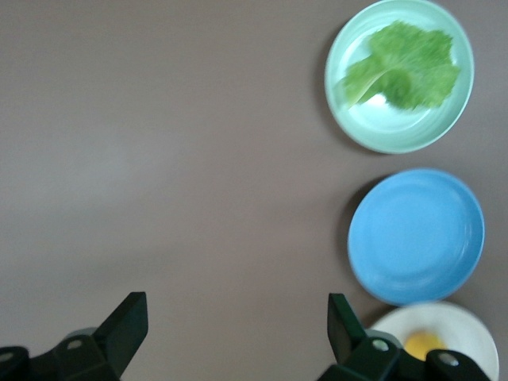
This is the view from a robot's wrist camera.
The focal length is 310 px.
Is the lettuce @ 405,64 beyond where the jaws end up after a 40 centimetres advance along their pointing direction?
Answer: No
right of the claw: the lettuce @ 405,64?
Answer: Yes
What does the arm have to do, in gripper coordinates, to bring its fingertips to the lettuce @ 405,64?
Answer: Right 20.7 centimetres; up 21.2 centimetres; forward 26.1 centimetres
